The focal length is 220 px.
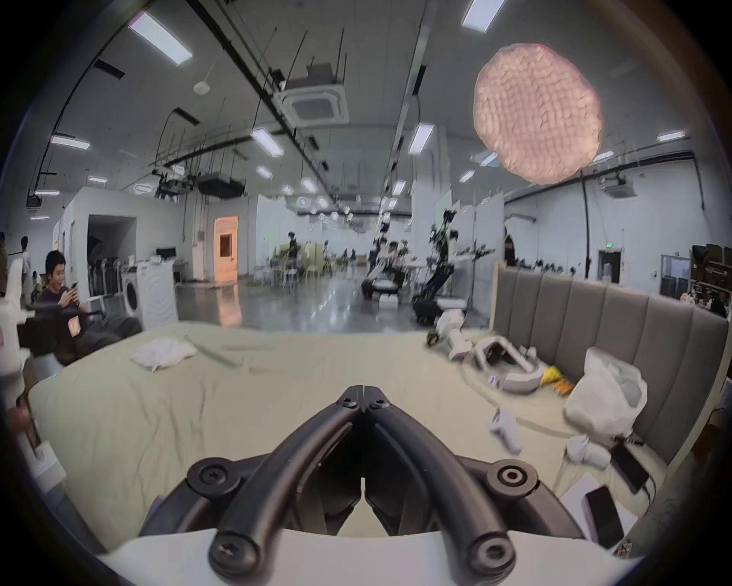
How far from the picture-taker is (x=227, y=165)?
5.26m

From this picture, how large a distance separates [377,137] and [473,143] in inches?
122.05

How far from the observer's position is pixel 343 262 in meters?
6.60

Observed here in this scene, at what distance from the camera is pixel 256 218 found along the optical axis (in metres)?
6.20

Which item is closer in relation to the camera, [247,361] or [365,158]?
[247,361]

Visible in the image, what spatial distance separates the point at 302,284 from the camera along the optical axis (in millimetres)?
5467

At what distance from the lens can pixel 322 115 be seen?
268.1 centimetres

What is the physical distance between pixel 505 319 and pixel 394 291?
3075 mm

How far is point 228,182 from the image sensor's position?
513.5 centimetres

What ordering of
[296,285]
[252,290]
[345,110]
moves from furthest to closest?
[296,285]
[252,290]
[345,110]

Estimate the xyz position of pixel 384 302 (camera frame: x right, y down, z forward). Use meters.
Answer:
(0.296, 0.153, 3.577)

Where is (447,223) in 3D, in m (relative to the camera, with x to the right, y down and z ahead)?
(1.049, -0.901, 2.583)

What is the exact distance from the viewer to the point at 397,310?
3.39 metres

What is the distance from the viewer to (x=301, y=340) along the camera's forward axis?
36.63 inches

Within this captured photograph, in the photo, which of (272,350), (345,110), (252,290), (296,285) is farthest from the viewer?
(296,285)

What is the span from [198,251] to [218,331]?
276.44 inches

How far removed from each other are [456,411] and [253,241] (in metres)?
7.34

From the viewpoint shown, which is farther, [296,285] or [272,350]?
[296,285]

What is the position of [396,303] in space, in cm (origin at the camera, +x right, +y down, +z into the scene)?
(50.1, 16.5, 353.7)

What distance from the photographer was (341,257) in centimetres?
665.8

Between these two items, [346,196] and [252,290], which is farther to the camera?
[346,196]

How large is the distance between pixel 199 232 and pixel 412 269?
693.1 centimetres

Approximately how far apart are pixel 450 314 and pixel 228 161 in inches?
306.13
